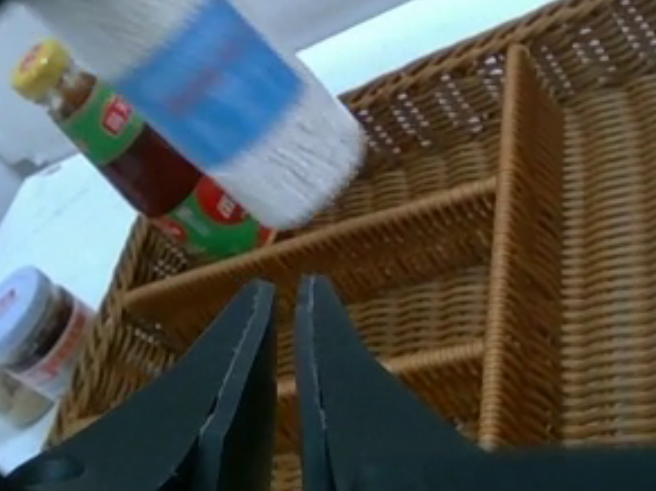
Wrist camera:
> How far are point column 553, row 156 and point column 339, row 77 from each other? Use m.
approximately 0.260 m
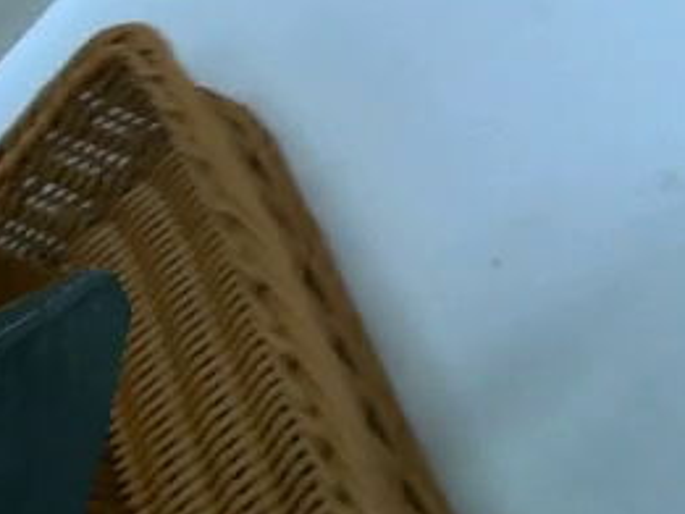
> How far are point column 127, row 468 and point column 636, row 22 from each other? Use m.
approximately 0.242 m
